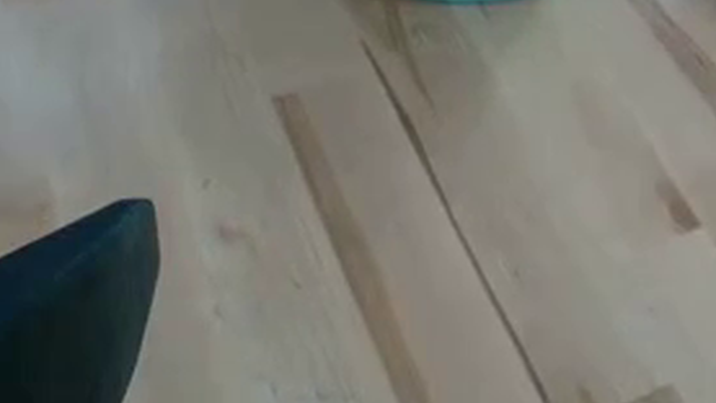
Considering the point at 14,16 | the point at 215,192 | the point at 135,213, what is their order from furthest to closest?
the point at 14,16, the point at 215,192, the point at 135,213

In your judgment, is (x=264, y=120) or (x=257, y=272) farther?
(x=264, y=120)

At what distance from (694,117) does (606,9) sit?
0.06 metres

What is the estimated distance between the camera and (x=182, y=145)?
32.2 cm

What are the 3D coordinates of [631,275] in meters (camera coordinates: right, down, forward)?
(0.099, 0.026, 0.305)

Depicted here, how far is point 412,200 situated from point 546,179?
5.3 cm

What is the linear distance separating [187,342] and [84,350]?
204 millimetres

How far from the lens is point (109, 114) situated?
32.6 centimetres

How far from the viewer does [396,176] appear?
0.32 m

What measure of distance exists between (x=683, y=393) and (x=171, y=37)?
234 mm

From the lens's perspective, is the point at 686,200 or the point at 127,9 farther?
the point at 127,9

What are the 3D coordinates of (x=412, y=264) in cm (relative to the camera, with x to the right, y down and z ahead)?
(2.0, 2.2, 30.4)

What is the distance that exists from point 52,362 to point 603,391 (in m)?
0.23

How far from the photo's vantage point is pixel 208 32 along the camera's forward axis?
34.5 cm

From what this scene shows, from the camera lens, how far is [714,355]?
29.3 centimetres

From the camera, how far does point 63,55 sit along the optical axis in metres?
0.34

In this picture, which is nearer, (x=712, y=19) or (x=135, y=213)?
(x=135, y=213)

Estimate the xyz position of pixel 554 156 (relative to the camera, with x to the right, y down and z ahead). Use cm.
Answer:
(7.6, -1.8, 32.4)

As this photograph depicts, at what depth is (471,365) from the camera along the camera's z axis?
0.29 m

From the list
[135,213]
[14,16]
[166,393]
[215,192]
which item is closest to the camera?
[135,213]

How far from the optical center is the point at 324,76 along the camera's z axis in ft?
1.11

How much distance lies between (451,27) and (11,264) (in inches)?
11.19

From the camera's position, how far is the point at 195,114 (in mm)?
328
